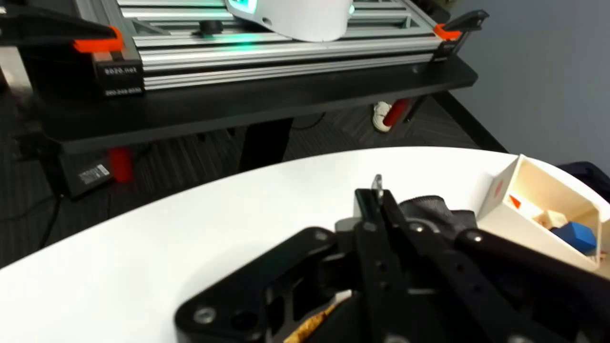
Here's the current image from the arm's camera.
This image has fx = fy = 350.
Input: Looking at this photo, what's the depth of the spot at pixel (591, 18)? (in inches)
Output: 55.4 inches
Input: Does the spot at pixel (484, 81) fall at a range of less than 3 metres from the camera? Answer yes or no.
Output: Yes
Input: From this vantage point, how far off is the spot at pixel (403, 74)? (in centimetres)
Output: 51.5 centimetres
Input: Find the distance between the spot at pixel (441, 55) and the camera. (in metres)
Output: 0.556 metres
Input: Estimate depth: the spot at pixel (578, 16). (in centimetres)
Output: 144.2 centimetres
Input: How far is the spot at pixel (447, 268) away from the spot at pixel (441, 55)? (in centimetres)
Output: 53.6 centimetres
